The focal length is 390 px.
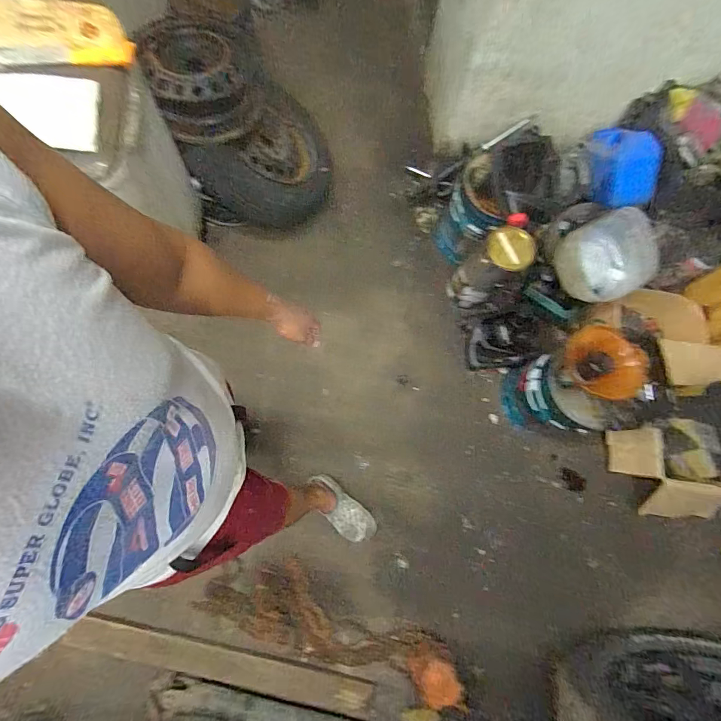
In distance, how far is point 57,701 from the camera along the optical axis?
1218 millimetres

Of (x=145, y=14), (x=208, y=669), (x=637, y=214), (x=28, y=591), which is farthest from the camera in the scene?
(x=637, y=214)

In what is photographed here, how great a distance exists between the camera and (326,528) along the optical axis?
1427 mm

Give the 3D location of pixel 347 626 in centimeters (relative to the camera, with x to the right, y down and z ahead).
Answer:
(-4.6, 90.3, 131.7)

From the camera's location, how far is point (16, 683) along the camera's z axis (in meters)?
1.221

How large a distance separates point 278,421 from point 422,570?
0.749m

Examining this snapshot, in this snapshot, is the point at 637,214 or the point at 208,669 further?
the point at 637,214

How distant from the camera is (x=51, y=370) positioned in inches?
8.51

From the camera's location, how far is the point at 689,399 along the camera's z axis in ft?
4.841

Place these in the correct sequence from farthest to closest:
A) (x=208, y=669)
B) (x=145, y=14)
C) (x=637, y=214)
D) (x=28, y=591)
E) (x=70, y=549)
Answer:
(x=637, y=214) > (x=208, y=669) > (x=145, y=14) > (x=70, y=549) > (x=28, y=591)

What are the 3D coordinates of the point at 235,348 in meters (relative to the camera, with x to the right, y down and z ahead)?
(-0.469, -0.047, 1.452)

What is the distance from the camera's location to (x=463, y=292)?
4.920 ft

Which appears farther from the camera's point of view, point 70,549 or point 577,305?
point 577,305

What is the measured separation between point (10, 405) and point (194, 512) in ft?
0.850

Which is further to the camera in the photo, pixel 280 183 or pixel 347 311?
pixel 347 311

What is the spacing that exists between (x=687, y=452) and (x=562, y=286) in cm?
79.0

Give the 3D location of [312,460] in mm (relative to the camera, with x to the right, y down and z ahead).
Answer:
(-178, 369, 1438)

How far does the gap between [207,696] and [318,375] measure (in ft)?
3.463

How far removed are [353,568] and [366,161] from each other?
63.32 inches

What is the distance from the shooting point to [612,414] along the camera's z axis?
1156 millimetres

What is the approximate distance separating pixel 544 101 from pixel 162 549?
185.1cm

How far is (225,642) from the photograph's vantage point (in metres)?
1.259

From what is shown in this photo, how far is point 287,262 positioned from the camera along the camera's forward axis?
1624 millimetres
